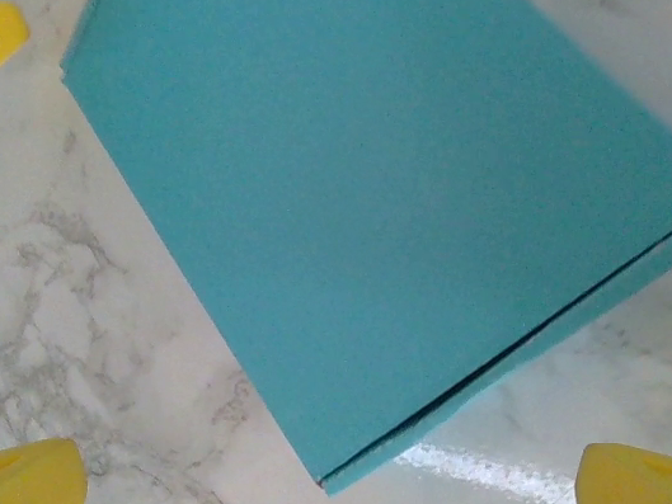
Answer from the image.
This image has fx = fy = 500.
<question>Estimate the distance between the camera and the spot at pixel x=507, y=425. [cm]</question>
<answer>14.7 cm</answer>
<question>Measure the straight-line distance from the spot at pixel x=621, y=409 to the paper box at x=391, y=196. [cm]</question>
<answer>8.3 cm</answer>
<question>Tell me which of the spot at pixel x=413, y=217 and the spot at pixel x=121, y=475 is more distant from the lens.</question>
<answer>the spot at pixel x=121, y=475</answer>
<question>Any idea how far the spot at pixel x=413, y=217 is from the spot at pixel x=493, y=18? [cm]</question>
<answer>5.1 cm</answer>
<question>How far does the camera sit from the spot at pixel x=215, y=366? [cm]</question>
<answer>21.2 cm</answer>
